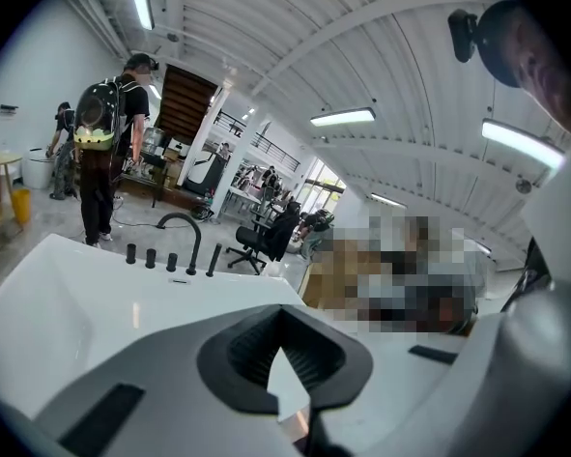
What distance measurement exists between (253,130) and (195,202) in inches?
68.87

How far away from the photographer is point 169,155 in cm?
222.7

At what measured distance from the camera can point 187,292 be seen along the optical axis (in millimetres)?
556

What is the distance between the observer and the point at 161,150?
2126mm

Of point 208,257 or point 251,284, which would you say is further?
point 208,257

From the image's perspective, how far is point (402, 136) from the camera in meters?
1.511

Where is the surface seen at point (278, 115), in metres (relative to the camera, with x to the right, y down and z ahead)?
(-0.116, -2.227, 2.476)

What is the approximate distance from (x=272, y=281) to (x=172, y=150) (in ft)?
10.507

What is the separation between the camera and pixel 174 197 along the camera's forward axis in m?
2.190

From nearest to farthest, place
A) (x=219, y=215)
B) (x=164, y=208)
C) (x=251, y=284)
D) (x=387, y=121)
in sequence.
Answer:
(x=251, y=284) < (x=387, y=121) < (x=164, y=208) < (x=219, y=215)

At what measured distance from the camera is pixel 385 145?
181.6 centimetres

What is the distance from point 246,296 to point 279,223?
3.607 feet

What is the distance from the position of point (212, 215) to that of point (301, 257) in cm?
205.9

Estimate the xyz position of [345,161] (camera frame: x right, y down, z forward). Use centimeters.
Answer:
(151.6, -169.4, 340.2)

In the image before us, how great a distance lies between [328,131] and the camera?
2.514m

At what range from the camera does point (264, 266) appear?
6.534 feet

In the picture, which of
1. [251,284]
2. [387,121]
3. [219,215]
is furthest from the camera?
[219,215]

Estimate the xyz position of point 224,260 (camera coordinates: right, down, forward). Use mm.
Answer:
(-741, 387, 1664)

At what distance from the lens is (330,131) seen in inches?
96.88

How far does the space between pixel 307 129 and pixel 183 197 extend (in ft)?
9.330

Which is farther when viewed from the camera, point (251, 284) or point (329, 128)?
point (329, 128)

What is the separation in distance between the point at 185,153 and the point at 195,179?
26.13 inches

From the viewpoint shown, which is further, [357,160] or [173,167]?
[357,160]
